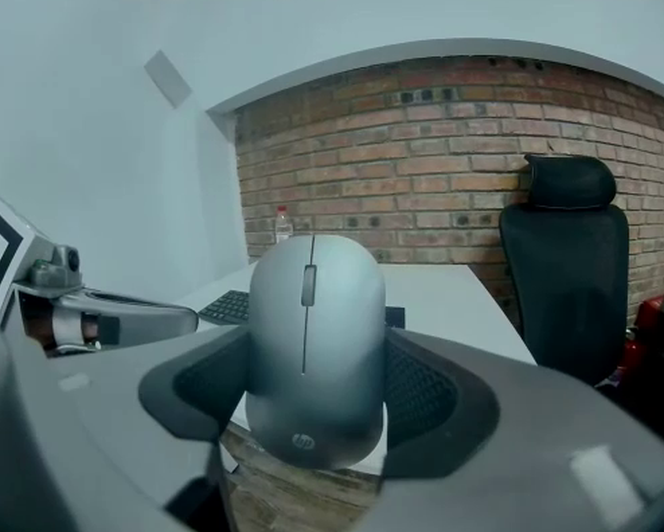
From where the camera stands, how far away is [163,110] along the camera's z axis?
47.2cm

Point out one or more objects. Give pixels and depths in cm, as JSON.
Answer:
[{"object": "grey mouse", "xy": [316, 344], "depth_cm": 7.6}]

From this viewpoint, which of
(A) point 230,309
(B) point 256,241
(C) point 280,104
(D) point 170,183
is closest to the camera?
(A) point 230,309

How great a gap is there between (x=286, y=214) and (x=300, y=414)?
76.9 cm

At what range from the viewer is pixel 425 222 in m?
0.627

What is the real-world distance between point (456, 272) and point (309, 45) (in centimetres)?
83.6

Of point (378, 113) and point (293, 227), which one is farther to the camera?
point (293, 227)

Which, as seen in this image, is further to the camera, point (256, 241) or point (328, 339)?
point (256, 241)

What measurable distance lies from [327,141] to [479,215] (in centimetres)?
57.0

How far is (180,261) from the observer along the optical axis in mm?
645

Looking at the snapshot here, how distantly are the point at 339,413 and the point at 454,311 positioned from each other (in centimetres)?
41.6

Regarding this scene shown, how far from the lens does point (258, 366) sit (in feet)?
0.270

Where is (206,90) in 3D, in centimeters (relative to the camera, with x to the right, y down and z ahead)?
(-49.7, -68.4, 53.5)

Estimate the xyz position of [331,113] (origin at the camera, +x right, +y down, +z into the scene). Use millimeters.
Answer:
(6, -534, 594)

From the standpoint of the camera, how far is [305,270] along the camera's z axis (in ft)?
0.276

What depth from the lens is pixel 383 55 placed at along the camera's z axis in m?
0.401

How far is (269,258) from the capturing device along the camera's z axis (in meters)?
0.092

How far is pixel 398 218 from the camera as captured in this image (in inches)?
25.62
